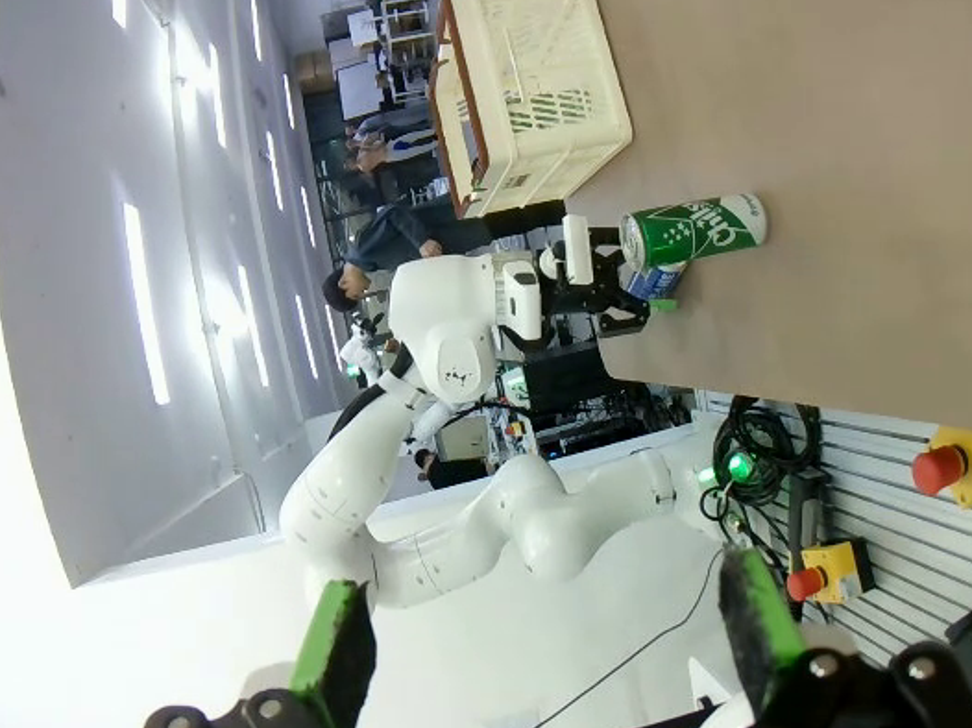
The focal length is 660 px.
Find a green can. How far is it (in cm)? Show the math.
Location: (679, 233)
Endpoints: (688, 203), (699, 257)
Span in the image = sqrt((699 - 688)^2 + (257 - 203)^2) = 55 px
Actual span ≈ 5.2 cm
Depth = focal length * actual span / span in the image = 660 * 5.2 / 55 = 62.4 cm
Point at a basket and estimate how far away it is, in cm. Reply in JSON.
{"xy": [527, 106], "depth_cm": 78.5}
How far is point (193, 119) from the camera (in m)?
3.995
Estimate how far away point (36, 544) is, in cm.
182.7
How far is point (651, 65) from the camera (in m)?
0.713
